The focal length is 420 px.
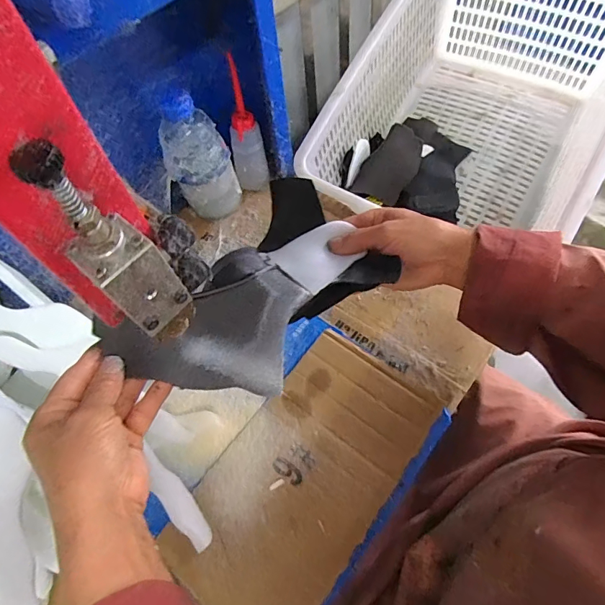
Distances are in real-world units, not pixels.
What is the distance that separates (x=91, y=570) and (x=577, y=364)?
39.9cm

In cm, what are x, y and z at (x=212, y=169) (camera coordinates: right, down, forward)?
(-12.0, -17.7, 55.6)

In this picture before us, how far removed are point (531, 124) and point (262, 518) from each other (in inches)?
34.35

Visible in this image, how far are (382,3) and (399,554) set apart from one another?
0.938m

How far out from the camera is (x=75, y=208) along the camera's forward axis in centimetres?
18.7

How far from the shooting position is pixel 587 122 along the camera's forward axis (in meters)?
0.812

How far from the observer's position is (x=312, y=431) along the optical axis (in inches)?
17.98

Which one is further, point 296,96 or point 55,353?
point 296,96

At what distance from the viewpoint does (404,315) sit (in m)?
0.535

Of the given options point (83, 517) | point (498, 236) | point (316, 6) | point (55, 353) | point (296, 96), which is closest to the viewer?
point (83, 517)

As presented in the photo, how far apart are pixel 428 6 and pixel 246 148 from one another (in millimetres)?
533

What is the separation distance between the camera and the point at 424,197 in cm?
81.3

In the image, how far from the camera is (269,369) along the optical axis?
33.9 centimetres

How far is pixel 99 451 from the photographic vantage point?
0.261 m

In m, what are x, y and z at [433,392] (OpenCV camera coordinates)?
(0.148, 0.102, 0.472)

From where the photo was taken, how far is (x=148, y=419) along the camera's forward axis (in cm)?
31.8

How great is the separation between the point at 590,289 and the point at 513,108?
2.215 feet

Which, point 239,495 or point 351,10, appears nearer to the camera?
point 239,495

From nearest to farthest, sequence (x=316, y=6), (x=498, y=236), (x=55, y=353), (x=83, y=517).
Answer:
(x=83, y=517) → (x=498, y=236) → (x=55, y=353) → (x=316, y=6)

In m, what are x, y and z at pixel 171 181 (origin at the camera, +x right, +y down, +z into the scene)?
(-0.183, -0.168, 0.584)

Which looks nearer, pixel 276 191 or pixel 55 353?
pixel 276 191

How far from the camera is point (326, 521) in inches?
16.17

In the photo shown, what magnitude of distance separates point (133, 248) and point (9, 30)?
0.317ft
